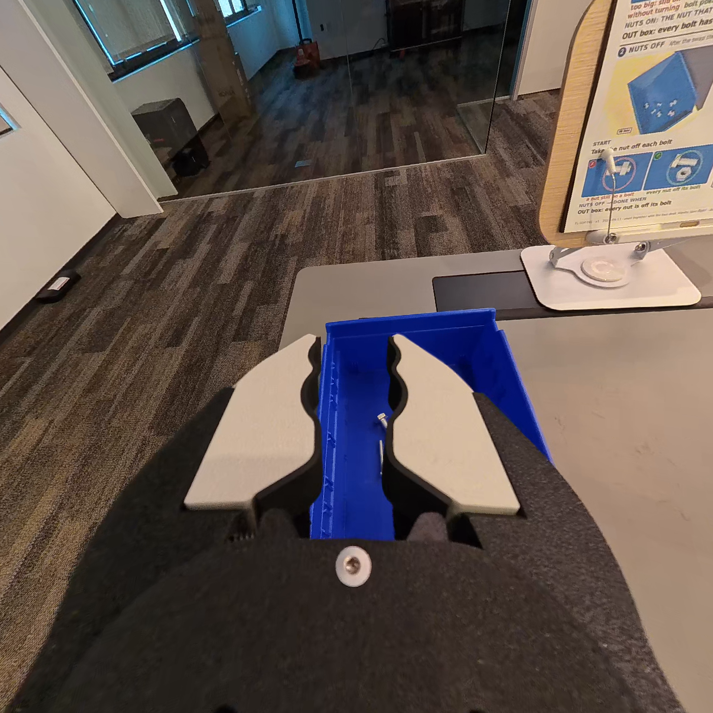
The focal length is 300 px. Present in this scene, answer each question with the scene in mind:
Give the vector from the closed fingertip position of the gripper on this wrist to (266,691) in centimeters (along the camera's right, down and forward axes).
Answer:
(-1.0, 5.0, -10.7)

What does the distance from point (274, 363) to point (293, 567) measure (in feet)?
0.222

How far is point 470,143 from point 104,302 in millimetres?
3090

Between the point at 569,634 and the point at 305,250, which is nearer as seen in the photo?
the point at 569,634

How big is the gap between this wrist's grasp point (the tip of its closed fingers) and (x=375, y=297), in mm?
422

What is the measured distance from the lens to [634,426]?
1.179 ft

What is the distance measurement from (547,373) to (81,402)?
1.922 meters

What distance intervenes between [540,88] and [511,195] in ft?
6.811

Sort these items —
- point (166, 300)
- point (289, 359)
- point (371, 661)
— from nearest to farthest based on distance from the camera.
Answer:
point (371, 661) < point (289, 359) < point (166, 300)

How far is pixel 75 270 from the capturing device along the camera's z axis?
2261 millimetres

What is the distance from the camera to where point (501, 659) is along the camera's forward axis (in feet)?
0.133

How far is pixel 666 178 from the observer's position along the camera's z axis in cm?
33.1

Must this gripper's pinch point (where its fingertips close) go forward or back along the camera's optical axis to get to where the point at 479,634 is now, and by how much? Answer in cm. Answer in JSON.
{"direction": "back", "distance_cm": 10.2}

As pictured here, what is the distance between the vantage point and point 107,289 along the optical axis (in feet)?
6.684

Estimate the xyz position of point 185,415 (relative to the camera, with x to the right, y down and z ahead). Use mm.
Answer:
(-758, 262, 1323)

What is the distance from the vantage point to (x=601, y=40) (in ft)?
0.922

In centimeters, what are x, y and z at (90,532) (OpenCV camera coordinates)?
(-95.9, 63.6, 108.0)

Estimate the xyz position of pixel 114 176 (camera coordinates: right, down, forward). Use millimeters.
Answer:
(-1960, -1460, 2427)

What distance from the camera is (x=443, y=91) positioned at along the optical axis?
3537mm

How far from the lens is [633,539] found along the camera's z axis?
29.7 centimetres

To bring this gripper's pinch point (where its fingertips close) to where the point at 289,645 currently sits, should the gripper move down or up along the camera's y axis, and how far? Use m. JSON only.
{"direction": "down", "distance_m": 0.047}

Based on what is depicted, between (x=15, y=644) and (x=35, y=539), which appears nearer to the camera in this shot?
(x=15, y=644)

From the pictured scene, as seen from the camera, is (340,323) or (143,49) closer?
(340,323)

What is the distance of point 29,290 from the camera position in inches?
78.88

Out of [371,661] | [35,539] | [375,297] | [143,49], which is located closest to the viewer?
[371,661]

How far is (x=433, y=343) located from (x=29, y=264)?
2882 mm

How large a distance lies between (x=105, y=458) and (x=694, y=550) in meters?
1.698
